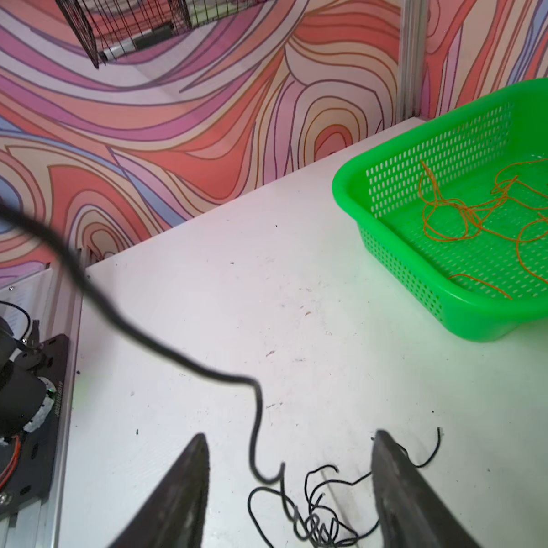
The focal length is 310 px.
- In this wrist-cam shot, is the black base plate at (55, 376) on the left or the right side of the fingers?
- Left.
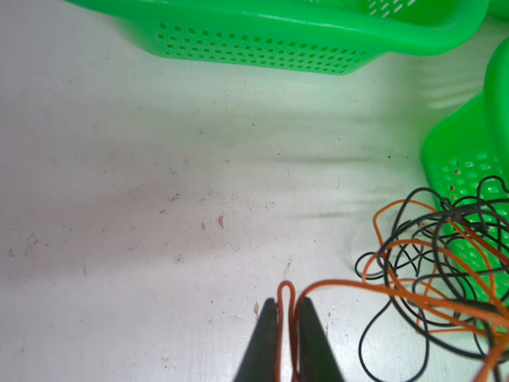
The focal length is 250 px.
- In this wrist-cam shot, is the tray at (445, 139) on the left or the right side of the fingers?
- Right.
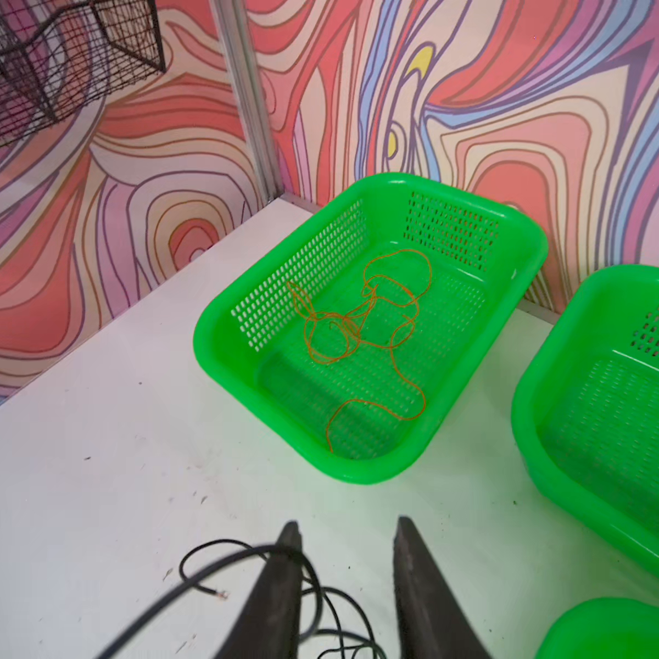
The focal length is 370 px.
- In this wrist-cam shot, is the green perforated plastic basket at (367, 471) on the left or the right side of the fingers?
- Right.
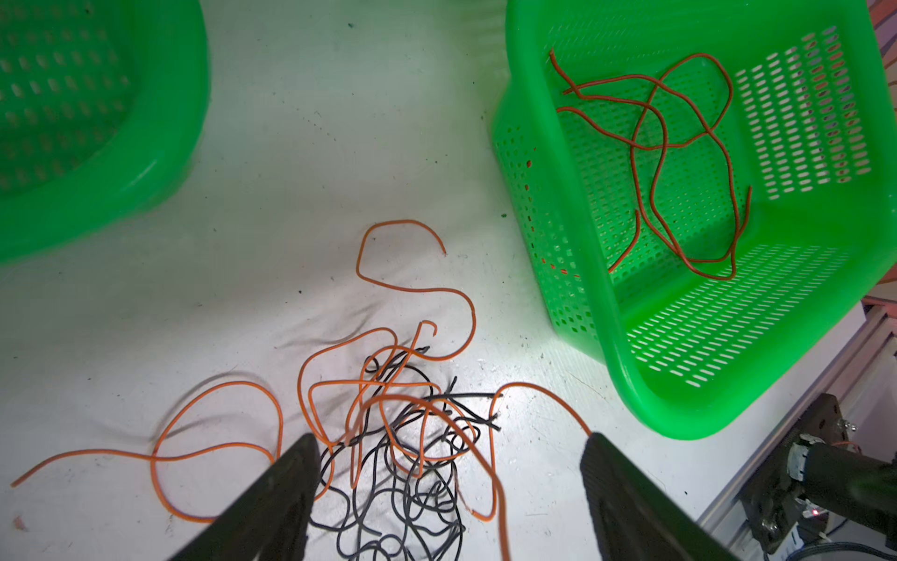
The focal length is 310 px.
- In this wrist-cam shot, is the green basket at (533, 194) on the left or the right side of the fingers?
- Right.
